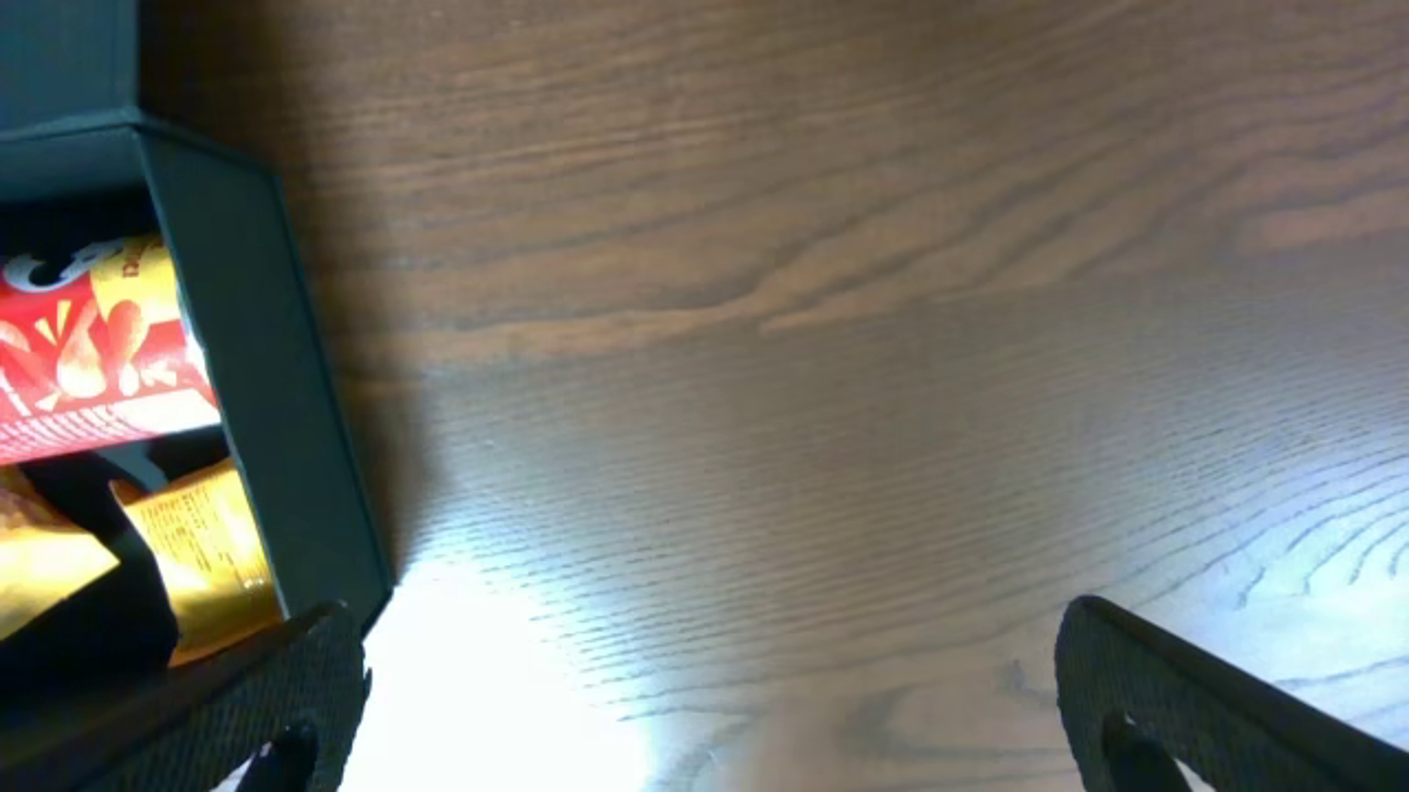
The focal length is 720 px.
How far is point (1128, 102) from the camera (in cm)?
32.0
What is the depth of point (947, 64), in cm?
30.6
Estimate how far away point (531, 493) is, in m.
0.307
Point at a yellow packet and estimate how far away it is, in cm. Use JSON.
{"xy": [192, 520], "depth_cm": 23.7}
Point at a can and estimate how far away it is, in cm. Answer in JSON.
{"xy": [104, 383], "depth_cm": 19.8}
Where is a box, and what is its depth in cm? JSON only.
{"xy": [111, 174], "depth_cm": 22.5}
